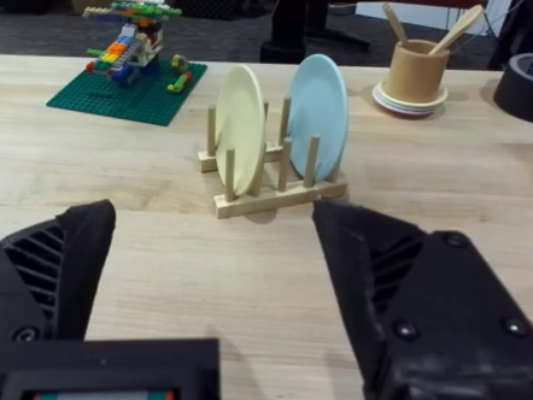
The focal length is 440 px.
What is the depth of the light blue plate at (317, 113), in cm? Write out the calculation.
Physical size ≈ 11.1 cm
Edges: (317, 54), (317, 181)
Apparent size = 181 − 54 = 127 px
Depth = focal length × physical size ÷ apparent size = 440 × 11.1 ÷ 127 = 38.5 cm
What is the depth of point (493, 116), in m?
0.53
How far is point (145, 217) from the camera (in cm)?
39.9
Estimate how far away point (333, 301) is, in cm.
33.1
